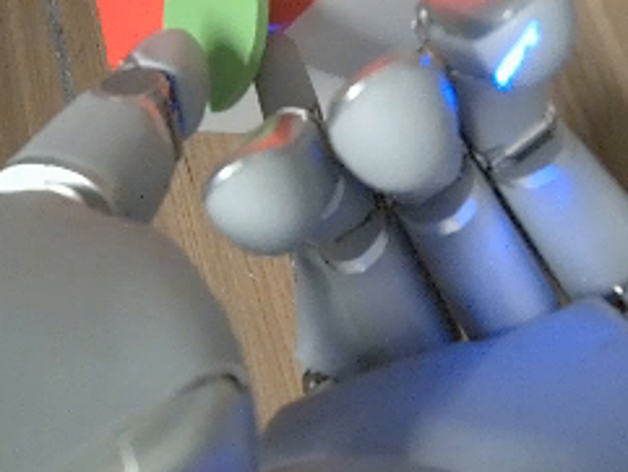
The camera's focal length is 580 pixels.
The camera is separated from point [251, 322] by 28 cm.
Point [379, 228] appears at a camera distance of 9 cm.
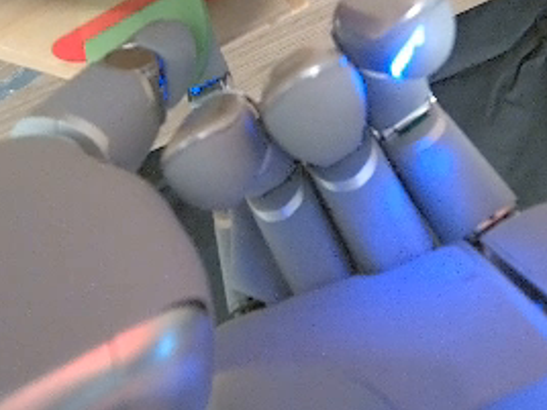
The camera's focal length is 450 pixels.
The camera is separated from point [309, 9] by 35 cm.
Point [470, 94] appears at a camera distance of 47 cm.
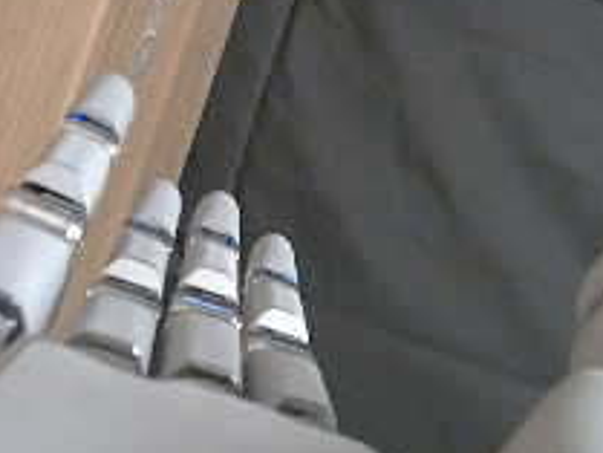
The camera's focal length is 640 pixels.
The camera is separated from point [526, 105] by 66 cm.
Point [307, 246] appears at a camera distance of 62 cm.
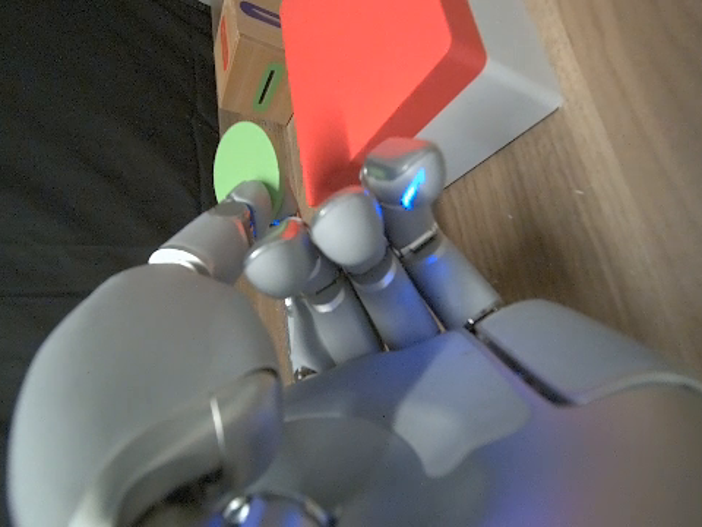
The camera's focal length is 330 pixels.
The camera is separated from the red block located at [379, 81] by 15 cm.
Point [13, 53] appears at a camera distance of 58 cm.
